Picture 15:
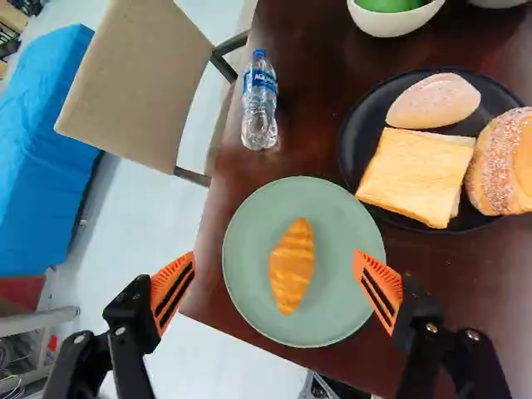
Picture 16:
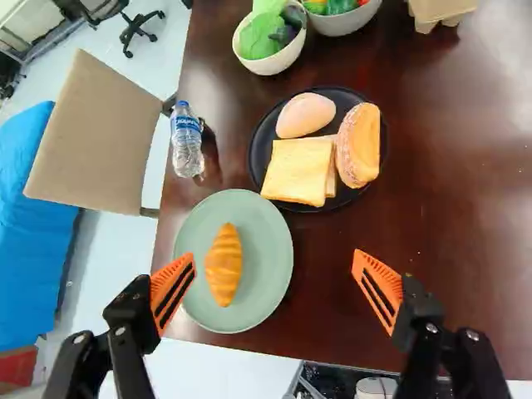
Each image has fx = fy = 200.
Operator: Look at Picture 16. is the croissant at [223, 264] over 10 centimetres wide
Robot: No.
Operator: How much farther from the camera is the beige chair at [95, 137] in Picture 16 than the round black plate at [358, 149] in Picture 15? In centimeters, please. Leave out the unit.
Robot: 32.0
